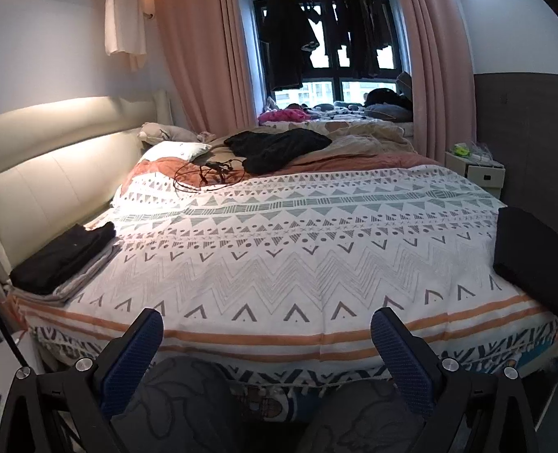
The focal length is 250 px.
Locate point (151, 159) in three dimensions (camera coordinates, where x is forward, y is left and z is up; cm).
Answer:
(126.0, 70.7, 38.4)

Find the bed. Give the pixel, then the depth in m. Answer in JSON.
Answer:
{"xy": [263, 285], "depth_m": 0.456}

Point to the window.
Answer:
[343, 58]

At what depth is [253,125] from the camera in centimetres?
182.0

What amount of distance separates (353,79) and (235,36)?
1432mm

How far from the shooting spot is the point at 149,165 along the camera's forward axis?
1197 mm

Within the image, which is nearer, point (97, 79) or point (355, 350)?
point (355, 350)

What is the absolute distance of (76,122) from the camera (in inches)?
36.07

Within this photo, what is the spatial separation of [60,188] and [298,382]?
116.4 cm

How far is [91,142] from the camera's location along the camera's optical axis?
1.040 m

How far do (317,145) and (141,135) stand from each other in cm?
109.4

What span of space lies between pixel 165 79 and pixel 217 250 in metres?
1.850

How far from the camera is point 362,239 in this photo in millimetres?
574

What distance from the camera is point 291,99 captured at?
2517 millimetres

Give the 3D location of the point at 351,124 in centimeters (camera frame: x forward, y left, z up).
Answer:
(176.0, -54.9, 76.8)

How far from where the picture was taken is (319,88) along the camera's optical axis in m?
2.464

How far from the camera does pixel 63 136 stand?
0.840 m

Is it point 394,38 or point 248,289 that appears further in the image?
point 394,38

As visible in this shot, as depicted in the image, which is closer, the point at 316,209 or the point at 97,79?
the point at 316,209
